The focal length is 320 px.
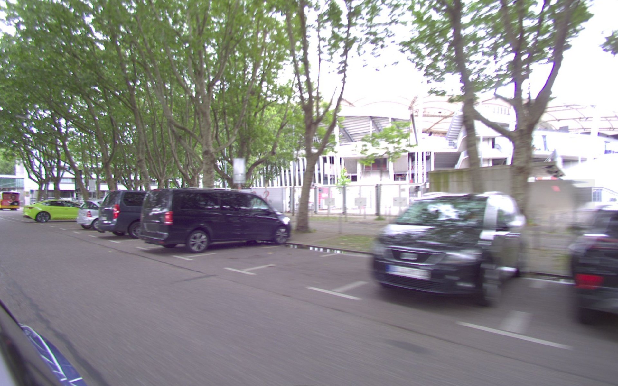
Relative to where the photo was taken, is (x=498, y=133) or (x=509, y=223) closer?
(x=509, y=223)

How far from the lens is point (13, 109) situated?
28915 millimetres

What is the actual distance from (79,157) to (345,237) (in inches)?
2039

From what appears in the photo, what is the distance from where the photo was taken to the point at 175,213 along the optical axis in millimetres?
8845

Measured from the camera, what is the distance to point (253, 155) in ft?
86.3

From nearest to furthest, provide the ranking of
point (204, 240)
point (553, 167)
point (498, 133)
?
point (204, 240)
point (553, 167)
point (498, 133)

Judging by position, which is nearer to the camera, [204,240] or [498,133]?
[204,240]

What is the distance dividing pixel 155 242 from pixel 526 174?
1506 cm

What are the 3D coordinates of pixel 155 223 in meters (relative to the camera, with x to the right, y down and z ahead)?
(-4.23, 0.87, 9.14)

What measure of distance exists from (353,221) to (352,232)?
5.12 m

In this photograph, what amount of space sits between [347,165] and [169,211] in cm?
6921

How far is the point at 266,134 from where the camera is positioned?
25.2 meters

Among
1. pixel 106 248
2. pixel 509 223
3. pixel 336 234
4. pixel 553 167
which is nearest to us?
pixel 509 223

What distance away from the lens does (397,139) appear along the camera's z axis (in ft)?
58.7

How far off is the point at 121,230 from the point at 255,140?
15.0 meters

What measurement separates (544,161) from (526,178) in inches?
236

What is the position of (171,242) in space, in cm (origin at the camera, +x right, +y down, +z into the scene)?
(-362, 133, 878)

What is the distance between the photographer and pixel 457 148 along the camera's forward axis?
246 ft

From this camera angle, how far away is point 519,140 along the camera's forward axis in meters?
14.3

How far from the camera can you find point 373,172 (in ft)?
252

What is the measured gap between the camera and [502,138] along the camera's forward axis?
75.8m

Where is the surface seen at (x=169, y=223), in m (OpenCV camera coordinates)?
(-3.67, 0.82, 8.75)

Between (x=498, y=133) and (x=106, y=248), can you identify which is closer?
(x=106, y=248)
